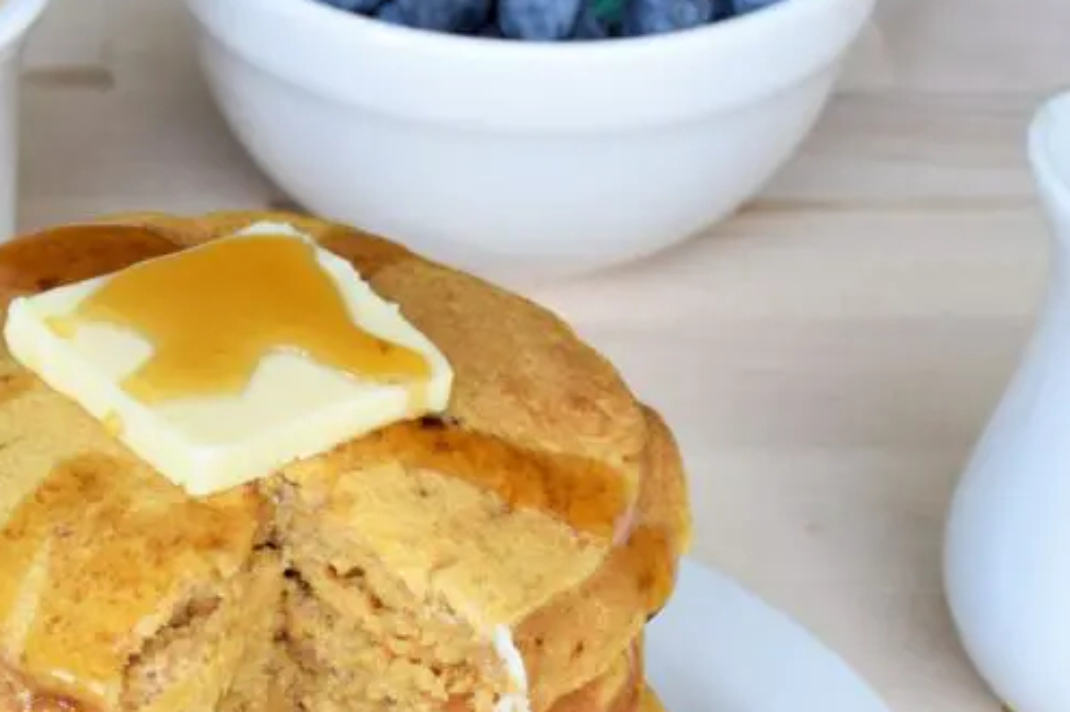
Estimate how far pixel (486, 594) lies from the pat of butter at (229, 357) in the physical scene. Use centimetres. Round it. About 4 centimetres.
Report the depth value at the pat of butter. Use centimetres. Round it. About 35 centimetres.
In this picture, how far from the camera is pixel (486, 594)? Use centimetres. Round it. About 35 centimetres.
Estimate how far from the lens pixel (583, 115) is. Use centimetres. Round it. About 45 centimetres.
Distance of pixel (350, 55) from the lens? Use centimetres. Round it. About 45 centimetres.
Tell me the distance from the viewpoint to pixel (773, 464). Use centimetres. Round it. About 46 centimetres.
